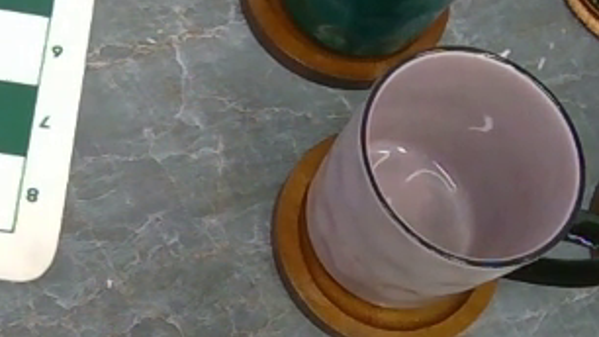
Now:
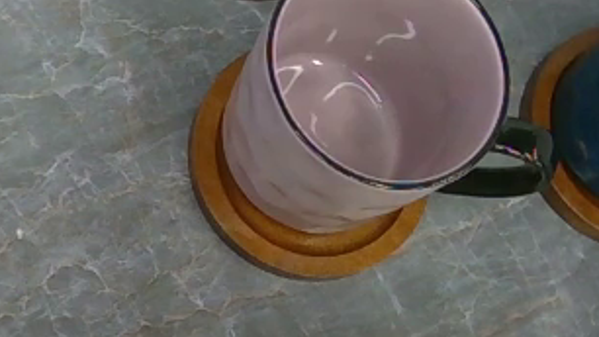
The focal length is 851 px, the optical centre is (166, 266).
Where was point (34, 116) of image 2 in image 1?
[131, 177]
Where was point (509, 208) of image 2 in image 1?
[575, 302]
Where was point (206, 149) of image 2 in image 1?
[289, 221]
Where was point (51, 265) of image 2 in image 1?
[136, 315]
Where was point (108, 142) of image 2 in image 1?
[198, 206]
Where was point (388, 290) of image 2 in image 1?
out of view
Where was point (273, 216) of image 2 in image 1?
[348, 288]
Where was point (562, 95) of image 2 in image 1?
out of view
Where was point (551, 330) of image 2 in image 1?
out of view
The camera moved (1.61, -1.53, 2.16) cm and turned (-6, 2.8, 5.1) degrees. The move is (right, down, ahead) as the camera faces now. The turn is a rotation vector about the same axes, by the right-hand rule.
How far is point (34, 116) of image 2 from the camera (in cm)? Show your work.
Same point in image 1: (131, 177)
Lens distortion: small
Corrected for the turn = (131, 177) rotated by (6, -2.8, -5.1) degrees = (76, 91)
Parallax in x = 76 − 34 = 42 px
Pixels from centre = 76 − 166 = -90 px
Depth = (focal length × move right − pixels from centre × move ahead) / parallax = (851 × 1.61 − (-90) × 2.16) / 42 = (1370.11 − (-194.4)) / 42 = 1564.51 / 42 = 37.3 cm
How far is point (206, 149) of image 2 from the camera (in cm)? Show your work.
Same point in image 1: (289, 221)
Lens distortion: small
Corrected for the turn = (289, 221) rotated by (6, -2.8, -5.1) degrees = (240, 122)
Parallax in x = 240 − 206 = 34 px
Pixels from centre = 240 − 166 = 74 px
Depth = (focal length × move right − pixels from centre × move ahead) / parallax = (851 × 1.61 − 74 × 2.16) / 34 = (1370.11 − 159.84) / 34 = 1210.27 / 34 = 35.6 cm
